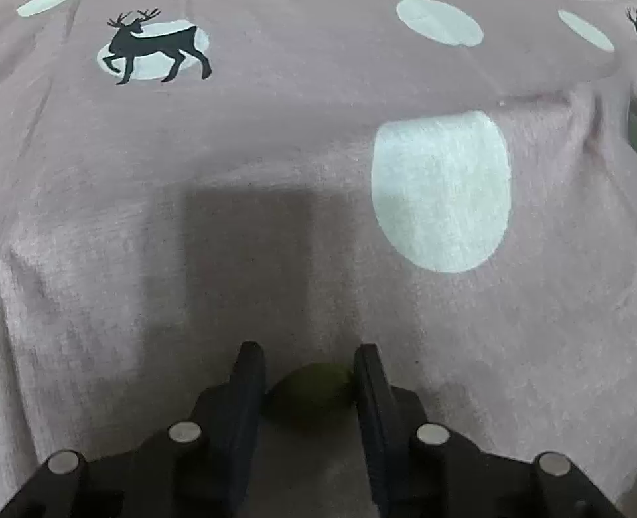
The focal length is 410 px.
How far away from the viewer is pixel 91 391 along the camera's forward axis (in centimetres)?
10.2

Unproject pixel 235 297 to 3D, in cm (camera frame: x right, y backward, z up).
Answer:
(-2.6, -12.5, -1.2)

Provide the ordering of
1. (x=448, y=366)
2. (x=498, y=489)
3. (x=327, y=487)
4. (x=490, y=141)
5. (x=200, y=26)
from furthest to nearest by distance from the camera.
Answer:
(x=200, y=26) → (x=490, y=141) → (x=448, y=366) → (x=327, y=487) → (x=498, y=489)

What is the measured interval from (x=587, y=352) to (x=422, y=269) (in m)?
0.078

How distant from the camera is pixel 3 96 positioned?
17.0cm

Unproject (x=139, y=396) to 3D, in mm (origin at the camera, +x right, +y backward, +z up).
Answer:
(-53, -108, -41)

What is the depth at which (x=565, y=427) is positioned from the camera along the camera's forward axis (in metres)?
0.120

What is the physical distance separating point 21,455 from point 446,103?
23.5 cm

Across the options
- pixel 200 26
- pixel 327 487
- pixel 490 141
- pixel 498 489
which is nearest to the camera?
pixel 498 489

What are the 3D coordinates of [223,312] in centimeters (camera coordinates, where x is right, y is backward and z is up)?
(-2.9, -12.3, -1.7)

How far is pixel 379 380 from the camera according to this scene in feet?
0.327

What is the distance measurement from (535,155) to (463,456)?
0.142 metres

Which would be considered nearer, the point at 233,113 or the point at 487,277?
the point at 487,277

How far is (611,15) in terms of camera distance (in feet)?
1.164

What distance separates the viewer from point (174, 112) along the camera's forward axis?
0.558 feet

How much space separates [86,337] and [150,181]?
0.178ft

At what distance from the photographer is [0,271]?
9.9 cm

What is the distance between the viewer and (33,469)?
3.05 inches

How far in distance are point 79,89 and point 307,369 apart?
18.2 centimetres

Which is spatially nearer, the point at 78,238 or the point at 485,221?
the point at 78,238

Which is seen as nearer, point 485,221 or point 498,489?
point 498,489

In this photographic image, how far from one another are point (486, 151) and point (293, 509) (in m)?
0.148

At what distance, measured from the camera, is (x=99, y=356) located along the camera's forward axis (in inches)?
4.26
